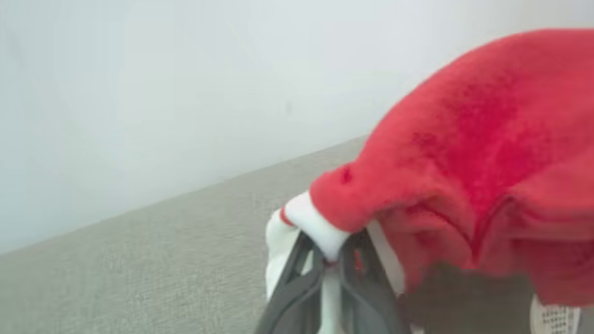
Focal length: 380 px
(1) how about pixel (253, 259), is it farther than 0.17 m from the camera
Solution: yes
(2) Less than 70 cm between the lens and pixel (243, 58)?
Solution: yes
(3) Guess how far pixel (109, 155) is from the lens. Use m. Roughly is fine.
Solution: 0.49 m
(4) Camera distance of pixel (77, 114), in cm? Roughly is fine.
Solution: 46 cm
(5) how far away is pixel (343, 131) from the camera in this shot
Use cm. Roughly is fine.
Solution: 60 cm
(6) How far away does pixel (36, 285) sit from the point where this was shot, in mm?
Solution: 265 mm
